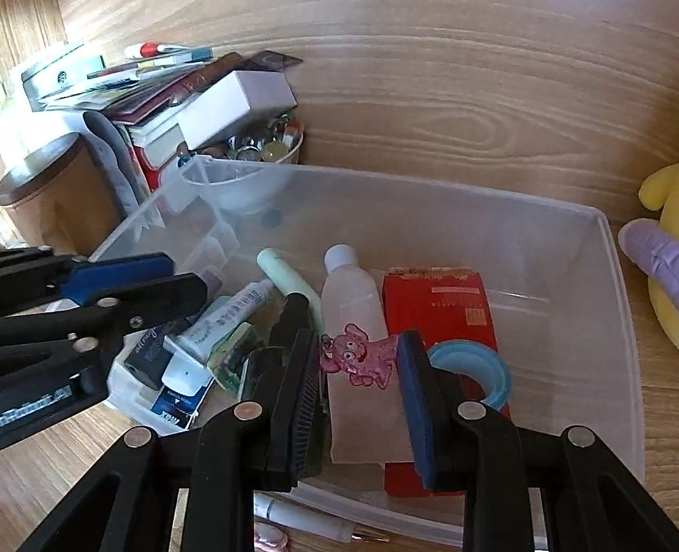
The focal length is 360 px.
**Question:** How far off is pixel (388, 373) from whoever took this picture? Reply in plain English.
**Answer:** Looking through the camera, pixel (388, 373) is about 14.2 cm away.

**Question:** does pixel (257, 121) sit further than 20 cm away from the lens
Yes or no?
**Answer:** Yes.

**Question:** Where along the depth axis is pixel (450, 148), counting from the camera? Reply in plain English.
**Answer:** The estimated depth of pixel (450, 148) from the camera is 27.1 cm.

